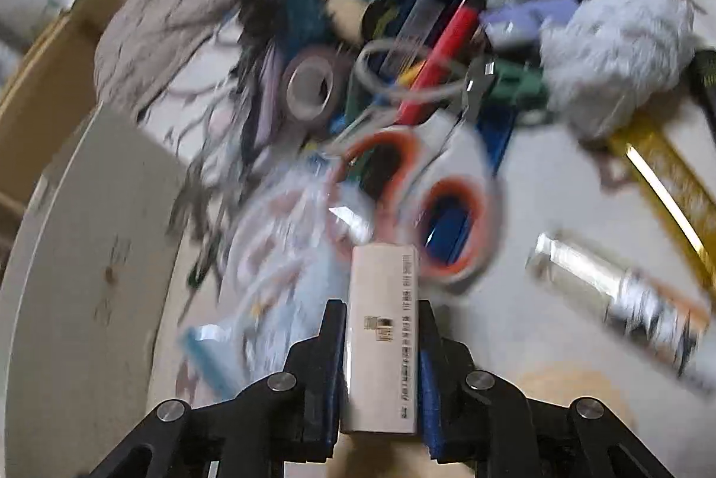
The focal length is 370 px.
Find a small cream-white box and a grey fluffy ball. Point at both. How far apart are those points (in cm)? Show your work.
Small cream-white box: pixel (383, 315), depth ≈ 9.7 cm
Grey fluffy ball: pixel (617, 54), depth ≈ 8.2 cm
Offset across the image ≈ 10.1 cm
Depth offset = 9.7 − 8.2 = 1.5 cm
Total distance = √(offset across the image² + depth offset²) = √(10.1² + 1.5²) = 10.2 cm
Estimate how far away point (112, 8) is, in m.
0.764
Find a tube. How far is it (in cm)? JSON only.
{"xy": [635, 309], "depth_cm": 8.2}
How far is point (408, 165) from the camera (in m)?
0.129
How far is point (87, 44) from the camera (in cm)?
73.3
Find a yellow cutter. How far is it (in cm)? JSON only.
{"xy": [688, 209], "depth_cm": 8.0}
